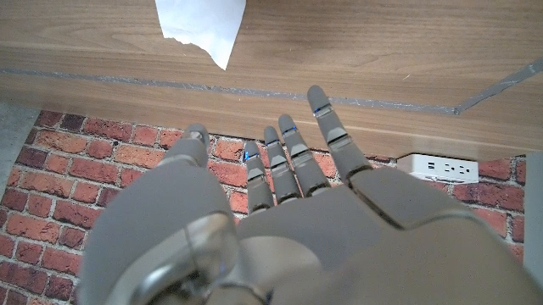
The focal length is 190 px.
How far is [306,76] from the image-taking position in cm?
24.9

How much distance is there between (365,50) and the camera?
19.5 cm

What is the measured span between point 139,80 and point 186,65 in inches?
5.24

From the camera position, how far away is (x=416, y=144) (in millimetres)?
403

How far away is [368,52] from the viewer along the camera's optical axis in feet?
0.644

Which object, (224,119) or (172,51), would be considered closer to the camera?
(172,51)

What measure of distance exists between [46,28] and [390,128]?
539 millimetres

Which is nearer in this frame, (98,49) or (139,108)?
(98,49)

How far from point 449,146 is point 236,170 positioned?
0.497 metres

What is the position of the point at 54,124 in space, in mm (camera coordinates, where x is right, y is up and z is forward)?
(-758, 110, 674)

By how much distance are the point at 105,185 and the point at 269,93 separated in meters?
0.637

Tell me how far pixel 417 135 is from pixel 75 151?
3.230 feet

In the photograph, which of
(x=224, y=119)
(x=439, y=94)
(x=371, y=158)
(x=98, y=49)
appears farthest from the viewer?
(x=371, y=158)

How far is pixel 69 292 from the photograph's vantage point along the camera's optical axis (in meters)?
0.569

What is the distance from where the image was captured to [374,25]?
16.8 cm

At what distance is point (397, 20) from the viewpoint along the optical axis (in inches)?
6.32

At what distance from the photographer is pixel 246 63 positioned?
24.5 centimetres

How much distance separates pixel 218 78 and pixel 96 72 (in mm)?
240

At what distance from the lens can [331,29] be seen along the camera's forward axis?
178mm

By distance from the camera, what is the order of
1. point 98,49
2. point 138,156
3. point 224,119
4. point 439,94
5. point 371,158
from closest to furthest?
1. point 439,94
2. point 98,49
3. point 224,119
4. point 371,158
5. point 138,156

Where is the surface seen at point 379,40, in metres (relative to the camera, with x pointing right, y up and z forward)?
(0.107, 0.103, 0.180)

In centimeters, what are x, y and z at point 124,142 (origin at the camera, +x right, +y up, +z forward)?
(-47.6, 4.5, 62.9)

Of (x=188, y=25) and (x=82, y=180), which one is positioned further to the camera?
(x=82, y=180)
